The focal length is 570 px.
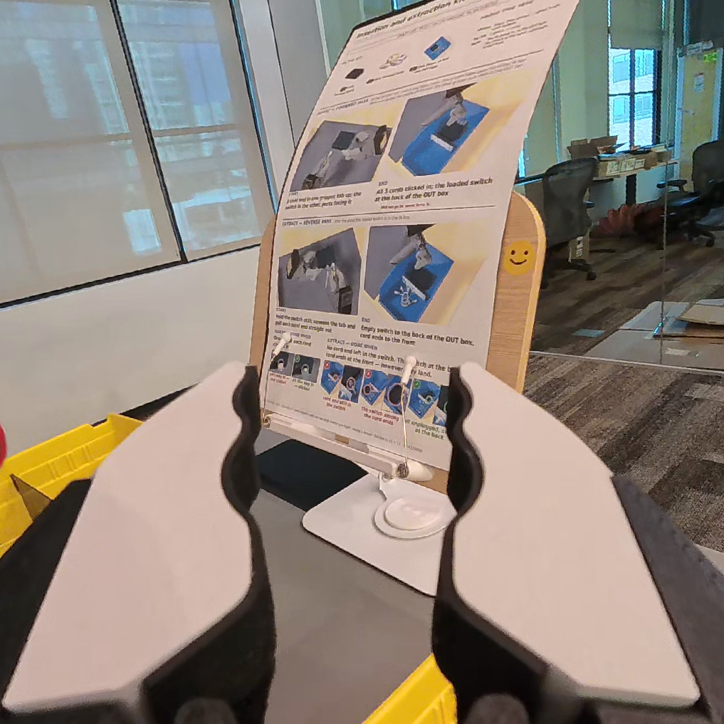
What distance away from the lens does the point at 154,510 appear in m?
0.09

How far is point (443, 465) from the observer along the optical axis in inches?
17.31

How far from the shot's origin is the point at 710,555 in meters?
0.51

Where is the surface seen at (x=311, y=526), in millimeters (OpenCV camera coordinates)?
(-58, 189, 639)

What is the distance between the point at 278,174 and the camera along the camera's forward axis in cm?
374.5

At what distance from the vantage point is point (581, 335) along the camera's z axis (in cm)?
340.1

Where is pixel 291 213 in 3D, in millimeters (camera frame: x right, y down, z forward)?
(-73, -150, 602)

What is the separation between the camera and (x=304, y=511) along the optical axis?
2.220 feet

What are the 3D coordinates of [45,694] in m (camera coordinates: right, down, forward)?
(-0.034, 0.036, 0.060)

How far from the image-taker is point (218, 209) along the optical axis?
11.720 feet

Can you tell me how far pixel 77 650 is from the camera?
6.4 centimetres

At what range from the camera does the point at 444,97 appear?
49.3cm
